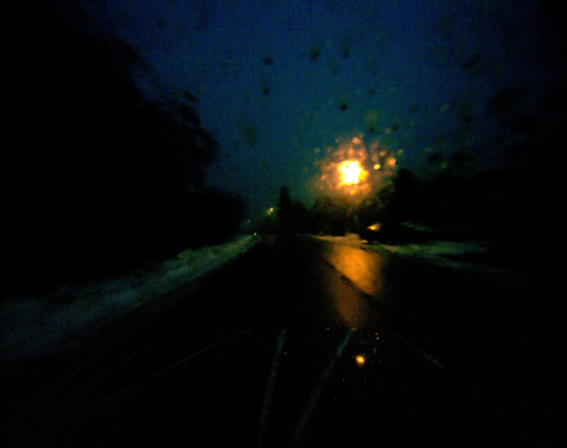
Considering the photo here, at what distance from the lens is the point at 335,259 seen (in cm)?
944

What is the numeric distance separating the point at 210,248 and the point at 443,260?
42.7 ft

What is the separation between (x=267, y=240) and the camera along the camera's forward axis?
26802 mm

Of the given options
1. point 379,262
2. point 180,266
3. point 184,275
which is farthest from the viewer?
point 379,262

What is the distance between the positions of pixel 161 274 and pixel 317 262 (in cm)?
598

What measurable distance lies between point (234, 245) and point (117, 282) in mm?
10755

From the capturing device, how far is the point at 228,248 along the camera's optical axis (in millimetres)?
14453

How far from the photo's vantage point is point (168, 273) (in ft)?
23.1

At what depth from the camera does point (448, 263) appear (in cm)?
738

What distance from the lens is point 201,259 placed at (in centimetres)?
952

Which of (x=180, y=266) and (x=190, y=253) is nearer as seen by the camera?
(x=180, y=266)

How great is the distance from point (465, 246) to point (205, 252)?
1619 cm

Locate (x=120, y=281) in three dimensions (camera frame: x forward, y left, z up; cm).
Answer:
(623, 501, -176)

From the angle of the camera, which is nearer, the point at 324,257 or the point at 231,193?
the point at 324,257

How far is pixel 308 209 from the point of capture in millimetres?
62984

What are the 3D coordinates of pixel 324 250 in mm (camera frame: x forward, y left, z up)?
(12576, -2539, -1666)

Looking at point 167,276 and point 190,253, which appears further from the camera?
point 190,253

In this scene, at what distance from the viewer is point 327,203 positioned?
193 feet

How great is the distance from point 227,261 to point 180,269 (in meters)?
2.25

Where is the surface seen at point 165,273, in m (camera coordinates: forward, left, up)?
(7.00, 4.07, -1.71)

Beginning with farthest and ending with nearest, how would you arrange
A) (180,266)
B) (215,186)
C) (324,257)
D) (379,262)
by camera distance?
(215,186)
(324,257)
(379,262)
(180,266)

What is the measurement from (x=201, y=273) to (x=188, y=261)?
2.10 m

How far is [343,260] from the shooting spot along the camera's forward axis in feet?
29.4
